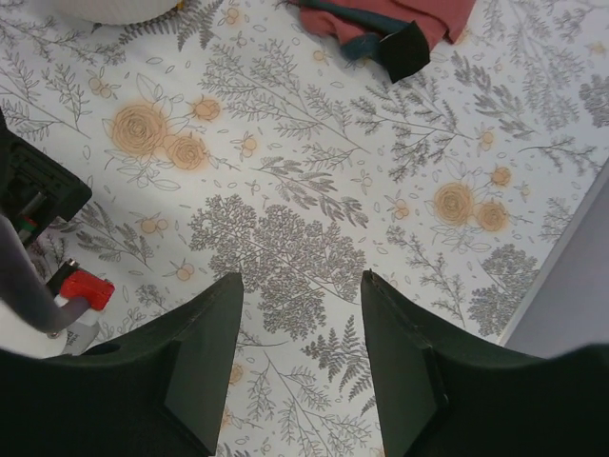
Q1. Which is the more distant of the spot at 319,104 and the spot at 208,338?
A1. the spot at 319,104

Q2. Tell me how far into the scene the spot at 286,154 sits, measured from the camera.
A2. approximately 0.318 metres

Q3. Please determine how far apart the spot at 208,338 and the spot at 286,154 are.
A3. approximately 0.240 metres

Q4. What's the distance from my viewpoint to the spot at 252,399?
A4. approximately 0.317 metres

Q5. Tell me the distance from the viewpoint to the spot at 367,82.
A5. approximately 0.328 metres

